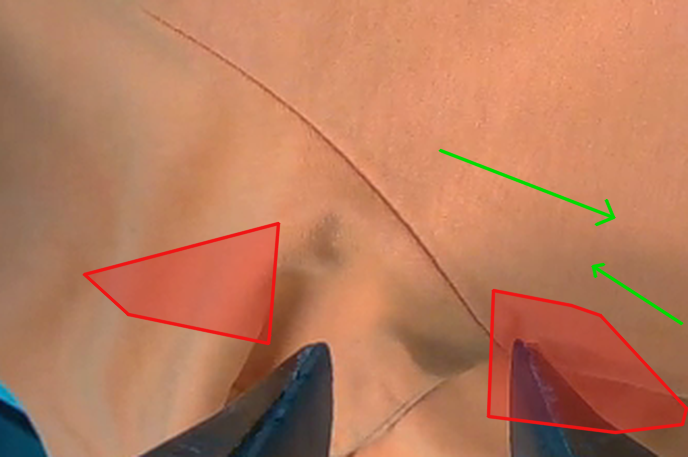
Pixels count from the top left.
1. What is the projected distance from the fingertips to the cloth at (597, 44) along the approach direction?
4.2 centimeters
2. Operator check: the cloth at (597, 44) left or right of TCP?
right
